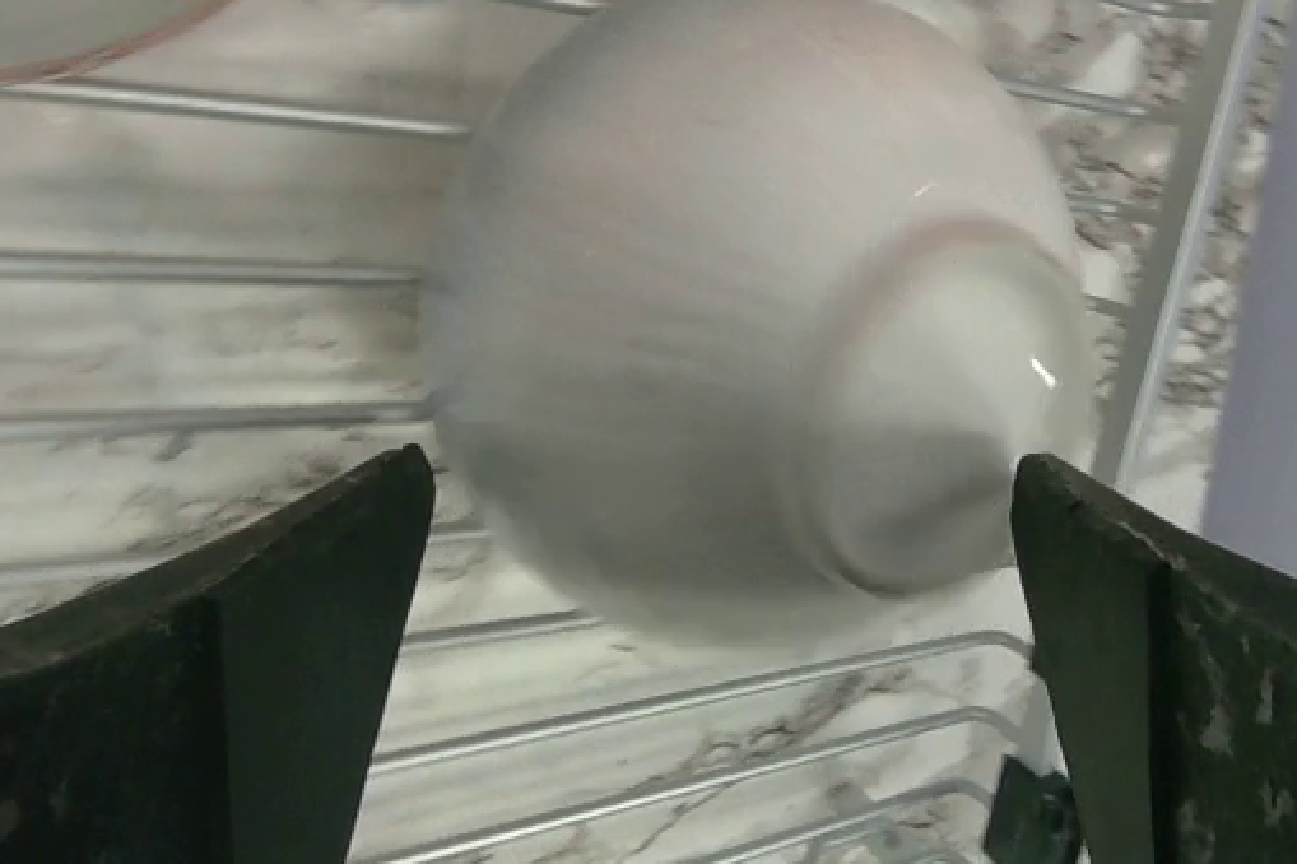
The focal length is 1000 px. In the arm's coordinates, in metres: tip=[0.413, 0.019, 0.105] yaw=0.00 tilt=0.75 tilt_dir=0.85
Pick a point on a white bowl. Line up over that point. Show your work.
White bowl: at (758, 327)
Where the gripper would land: (717, 477)
Gap right in the picture ~ -0.003 m
Gap up in the picture ~ 0.028 m
Picture right, in the arm's axes = (cos(yaw), sin(yaw)) = (cos(0.00), sin(0.00)) = (1.000, 0.000)
Picture up, in the arm's axes = (-sin(yaw), cos(yaw)) = (0.000, 1.000)
Move = gap right * picture right + gap up * picture up = -0.003 * (1.000, 0.000) + 0.028 * (0.000, 1.000) = (-0.003, 0.028) m
New position = tip + move = (0.413, 0.019) + (-0.003, 0.028) = (0.410, 0.047) m
Length of the move = sqrt((-0.003)**2 + 0.028**2) = 0.028 m
Already lined up (within 0.02 m)? 0.028 >= 0.02, so no
